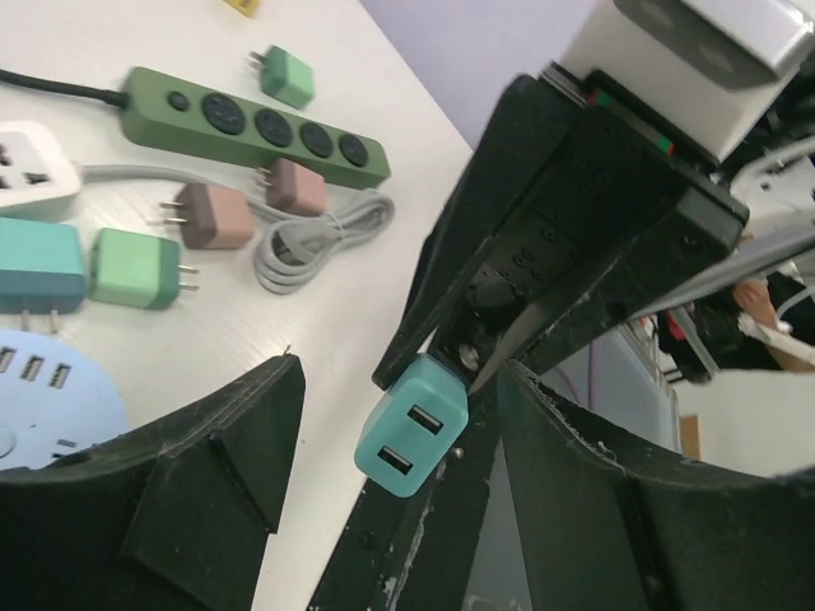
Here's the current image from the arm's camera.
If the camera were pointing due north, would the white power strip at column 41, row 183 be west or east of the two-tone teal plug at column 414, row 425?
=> west
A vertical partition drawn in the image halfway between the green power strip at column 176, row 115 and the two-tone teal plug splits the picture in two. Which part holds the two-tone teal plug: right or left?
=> right
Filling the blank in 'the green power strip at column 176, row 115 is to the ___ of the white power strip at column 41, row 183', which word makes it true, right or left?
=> right
